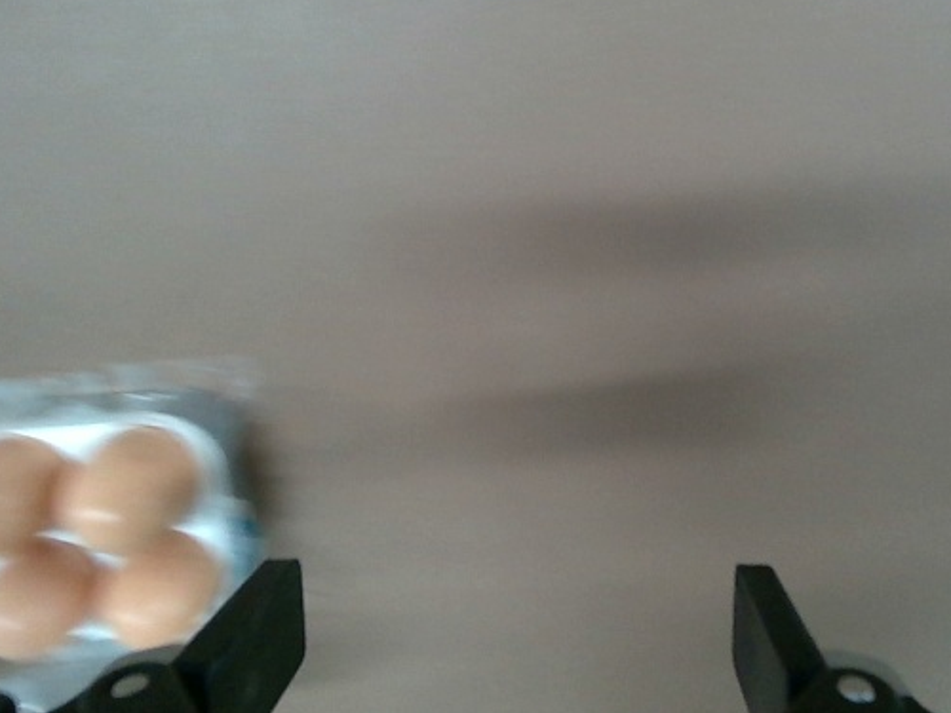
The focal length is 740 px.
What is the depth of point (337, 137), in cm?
28.6
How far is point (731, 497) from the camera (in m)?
0.347
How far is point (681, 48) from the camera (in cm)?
29.0
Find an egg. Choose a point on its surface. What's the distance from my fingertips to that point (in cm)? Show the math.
Where the fingertips would meet: pixel (525, 580), depth ~ 16.4 cm
Egg: pixel (21, 613), depth ~ 26.9 cm
Forward = object depth - fingertip depth = 26.9 - 16.4 = 10.5 cm
Right of the fingertips ~ -19.3 cm
Down from the fingertips ~ 5.1 cm
Distance = sqrt(forward**2 + right**2 + down**2) = sqrt(10.5**2 + (-19.3)**2 + 5.1**2) = 22.6 cm
